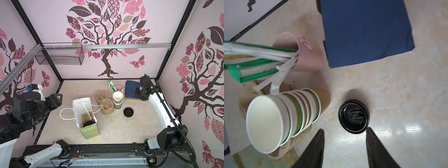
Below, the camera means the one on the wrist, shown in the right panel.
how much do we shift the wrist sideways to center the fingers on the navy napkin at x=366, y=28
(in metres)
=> Right 0.050 m.
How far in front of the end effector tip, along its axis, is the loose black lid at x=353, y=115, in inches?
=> Around 6.1 in.
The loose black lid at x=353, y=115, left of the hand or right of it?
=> Right.
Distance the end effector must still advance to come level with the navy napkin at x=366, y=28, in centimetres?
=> Around 20.4 cm.
